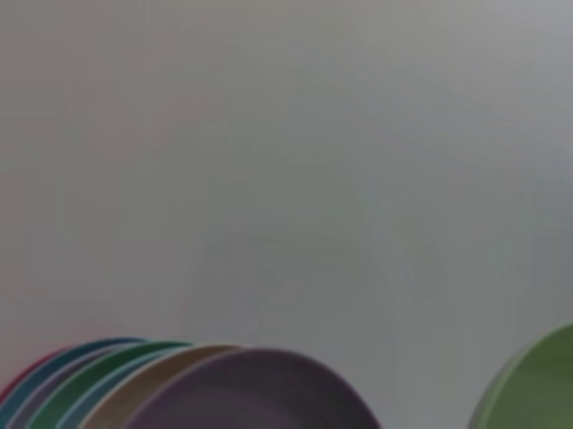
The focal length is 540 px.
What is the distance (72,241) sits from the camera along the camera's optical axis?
18.05 inches

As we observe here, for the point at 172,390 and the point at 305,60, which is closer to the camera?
the point at 172,390

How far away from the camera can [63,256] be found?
0.454 meters

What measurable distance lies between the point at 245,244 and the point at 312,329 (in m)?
0.098

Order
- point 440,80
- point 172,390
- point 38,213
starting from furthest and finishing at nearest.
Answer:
point 440,80
point 38,213
point 172,390

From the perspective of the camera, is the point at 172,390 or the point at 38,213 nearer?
the point at 172,390

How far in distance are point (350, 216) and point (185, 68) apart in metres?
0.210

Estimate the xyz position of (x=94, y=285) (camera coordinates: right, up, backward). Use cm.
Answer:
(-15.5, -5.7, -45.7)

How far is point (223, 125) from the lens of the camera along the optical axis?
1.677 feet

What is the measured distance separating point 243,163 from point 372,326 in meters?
0.196

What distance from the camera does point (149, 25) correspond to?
50.4 centimetres

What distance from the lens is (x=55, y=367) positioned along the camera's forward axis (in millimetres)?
375

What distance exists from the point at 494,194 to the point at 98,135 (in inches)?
15.87

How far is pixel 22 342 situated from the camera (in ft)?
1.396

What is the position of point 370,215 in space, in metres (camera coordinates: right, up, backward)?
(0.088, 0.001, -0.538)

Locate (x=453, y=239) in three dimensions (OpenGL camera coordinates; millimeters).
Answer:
(177, -23, -560)

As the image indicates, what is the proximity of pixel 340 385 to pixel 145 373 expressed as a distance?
104mm

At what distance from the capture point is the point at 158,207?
484 mm

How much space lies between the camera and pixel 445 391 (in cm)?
52.5

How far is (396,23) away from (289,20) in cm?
11.7

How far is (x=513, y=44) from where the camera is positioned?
2.021 ft

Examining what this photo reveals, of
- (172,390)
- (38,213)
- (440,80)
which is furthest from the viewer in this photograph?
(440,80)

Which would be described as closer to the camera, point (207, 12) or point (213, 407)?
point (213, 407)
